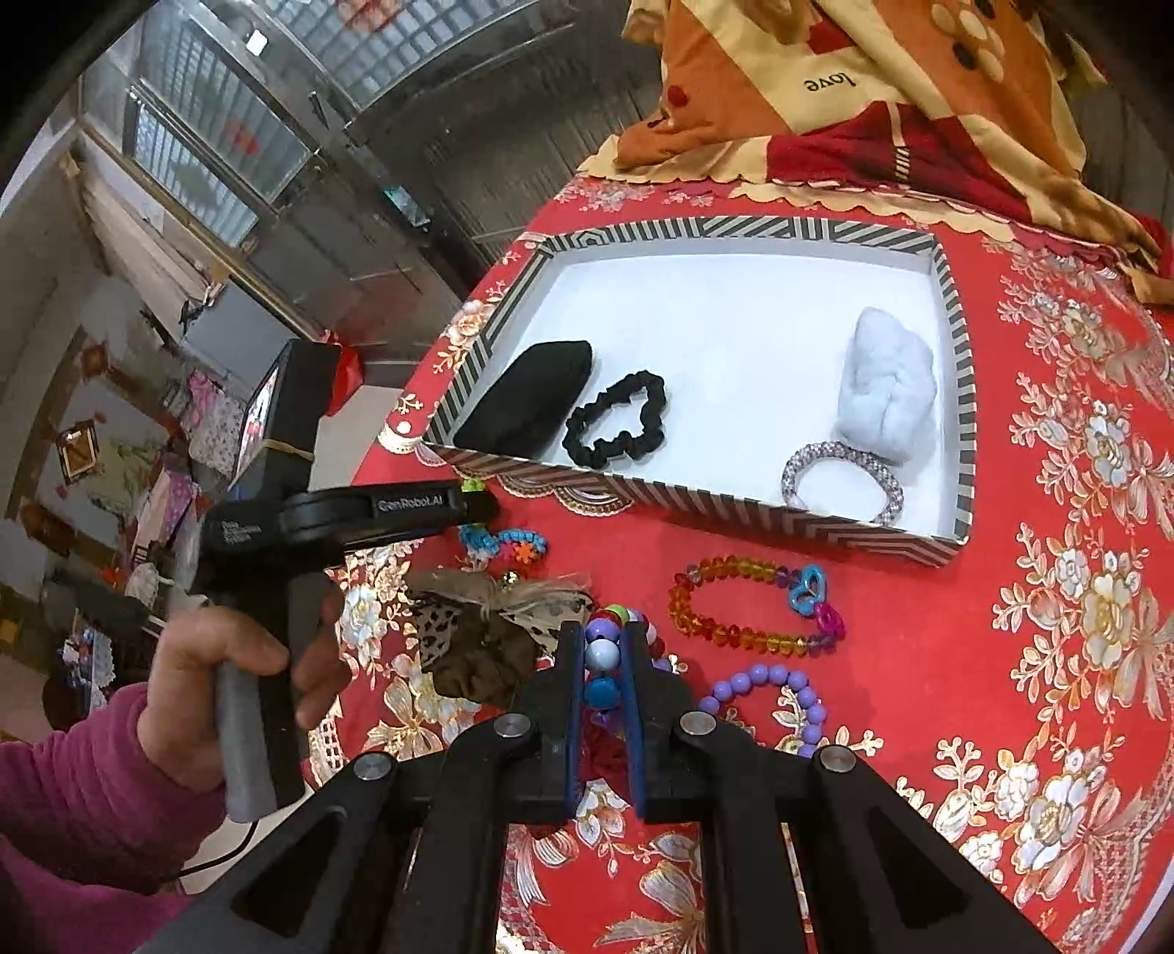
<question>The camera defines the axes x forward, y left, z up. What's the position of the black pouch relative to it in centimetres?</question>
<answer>(26.3, 4.3, 6.3)</answer>
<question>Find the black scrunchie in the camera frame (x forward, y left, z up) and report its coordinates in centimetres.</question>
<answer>(27.5, -1.9, 8.0)</answer>
